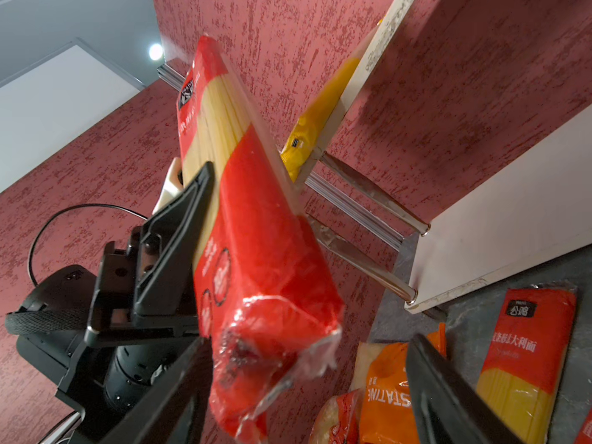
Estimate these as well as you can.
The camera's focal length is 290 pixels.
[request] Considering only the vertical axis of the image, is the red spaghetti bag at (269, 302) down or up from the orange bag at (388, 418)?
[reply] up
[request] Is the orange bag at (388, 418) farther from or closer to the camera than the red spaghetti bag at (269, 302)? State which.
[reply] farther
[request] When the orange bag at (388, 418) is moved to the red spaghetti bag at (269, 302), does it go right or left in the photo?
[reply] left
